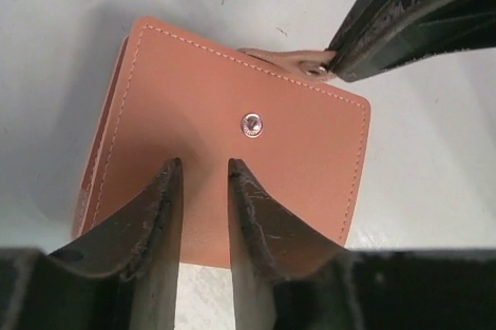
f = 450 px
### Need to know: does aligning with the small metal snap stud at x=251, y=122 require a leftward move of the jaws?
No.

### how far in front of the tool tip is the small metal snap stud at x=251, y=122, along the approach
~0.8 inches.

